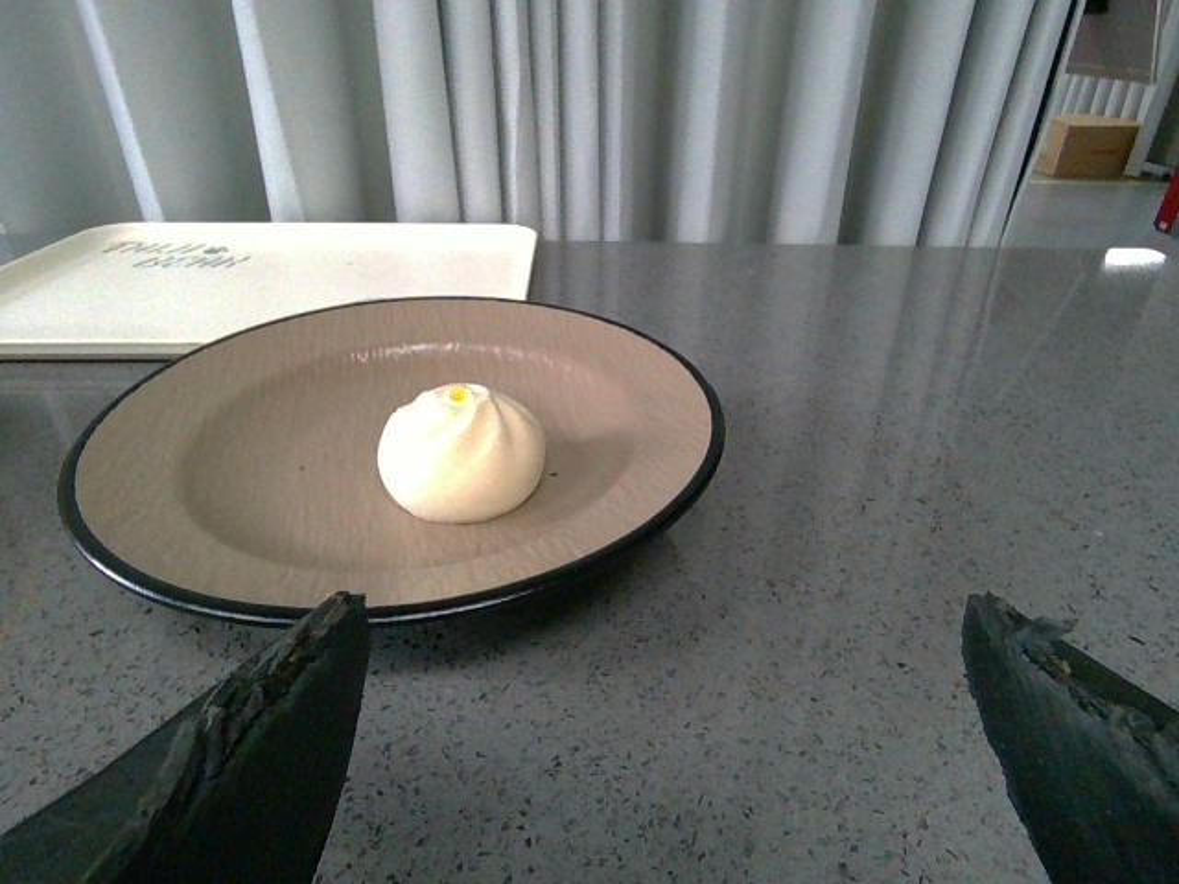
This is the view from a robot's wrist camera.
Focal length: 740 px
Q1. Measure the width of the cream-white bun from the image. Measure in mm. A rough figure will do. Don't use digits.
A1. fifty-seven millimetres

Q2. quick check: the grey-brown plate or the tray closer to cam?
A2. the grey-brown plate

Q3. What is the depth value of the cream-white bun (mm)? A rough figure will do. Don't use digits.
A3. two hundred thirty-eight millimetres

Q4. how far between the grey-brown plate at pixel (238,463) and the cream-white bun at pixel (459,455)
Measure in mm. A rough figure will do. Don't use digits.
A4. ninety-four millimetres

